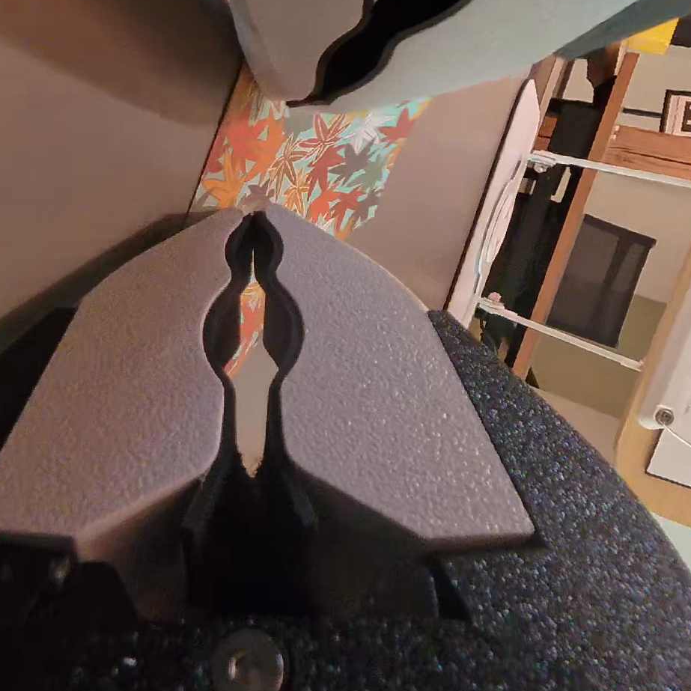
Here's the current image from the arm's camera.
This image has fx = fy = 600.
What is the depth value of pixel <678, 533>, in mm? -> Close to 4545mm.
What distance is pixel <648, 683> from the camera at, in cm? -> Its depth is about 6.4cm.
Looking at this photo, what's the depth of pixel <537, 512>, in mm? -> About 75mm from the camera.
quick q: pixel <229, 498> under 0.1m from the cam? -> no
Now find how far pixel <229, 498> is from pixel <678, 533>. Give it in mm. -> I'd say 4947mm.
